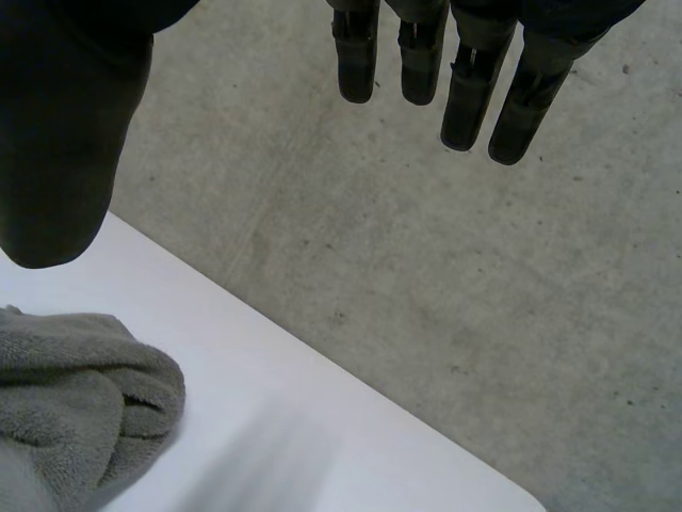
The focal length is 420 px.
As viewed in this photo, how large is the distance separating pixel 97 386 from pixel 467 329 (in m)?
0.52

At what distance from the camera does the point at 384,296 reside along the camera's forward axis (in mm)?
686

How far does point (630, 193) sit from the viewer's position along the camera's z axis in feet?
1.90

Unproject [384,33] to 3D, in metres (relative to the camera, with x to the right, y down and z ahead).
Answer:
(0.071, -0.330, 0.629)

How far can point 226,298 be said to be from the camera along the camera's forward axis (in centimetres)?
72.7

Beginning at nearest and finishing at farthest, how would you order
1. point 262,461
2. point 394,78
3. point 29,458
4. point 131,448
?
1. point 29,458
2. point 131,448
3. point 262,461
4. point 394,78

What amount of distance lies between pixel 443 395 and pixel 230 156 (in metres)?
0.54

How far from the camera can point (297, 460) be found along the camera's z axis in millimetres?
496

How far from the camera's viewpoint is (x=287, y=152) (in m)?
0.69

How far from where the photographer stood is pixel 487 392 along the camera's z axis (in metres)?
0.67

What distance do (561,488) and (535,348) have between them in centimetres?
23.2

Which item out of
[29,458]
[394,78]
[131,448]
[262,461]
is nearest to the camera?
[29,458]

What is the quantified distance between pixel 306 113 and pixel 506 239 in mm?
369

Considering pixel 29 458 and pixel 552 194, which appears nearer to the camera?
pixel 29 458

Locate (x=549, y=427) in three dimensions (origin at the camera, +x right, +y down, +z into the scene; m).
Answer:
(0.330, 0.272, 0.648)

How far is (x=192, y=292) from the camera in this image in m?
0.69

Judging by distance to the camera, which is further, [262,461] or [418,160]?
[418,160]

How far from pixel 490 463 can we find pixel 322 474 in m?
0.34

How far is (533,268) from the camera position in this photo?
623 millimetres

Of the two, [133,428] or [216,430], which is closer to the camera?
[133,428]

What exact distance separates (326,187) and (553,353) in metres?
0.43

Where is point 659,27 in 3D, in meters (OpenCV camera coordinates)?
(0.421, -0.294, 0.545)

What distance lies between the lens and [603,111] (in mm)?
573
